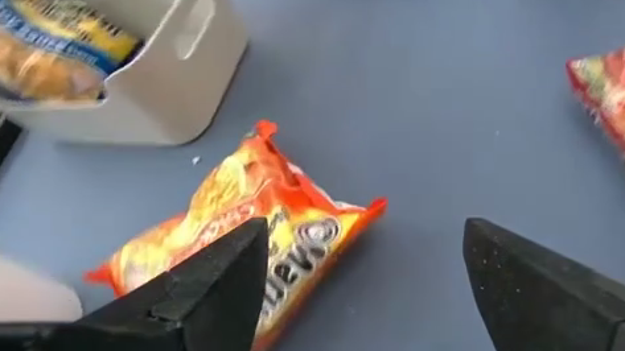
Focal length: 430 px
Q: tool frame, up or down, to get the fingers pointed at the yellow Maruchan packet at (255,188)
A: Down.
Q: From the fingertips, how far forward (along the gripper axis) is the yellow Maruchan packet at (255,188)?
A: Around 11.1 centimetres.
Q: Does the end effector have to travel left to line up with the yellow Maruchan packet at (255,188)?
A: Yes.
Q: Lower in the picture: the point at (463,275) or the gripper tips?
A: The point at (463,275).
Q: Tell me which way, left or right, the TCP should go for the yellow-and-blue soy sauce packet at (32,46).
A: Left.
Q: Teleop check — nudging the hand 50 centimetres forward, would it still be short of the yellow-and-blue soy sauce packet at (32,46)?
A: No.
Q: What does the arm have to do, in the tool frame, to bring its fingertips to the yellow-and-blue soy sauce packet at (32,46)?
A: Left: 24.2 centimetres, then up: 2.6 centimetres, then forward: 24.3 centimetres.
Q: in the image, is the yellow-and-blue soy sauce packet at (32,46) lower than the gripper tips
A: No.
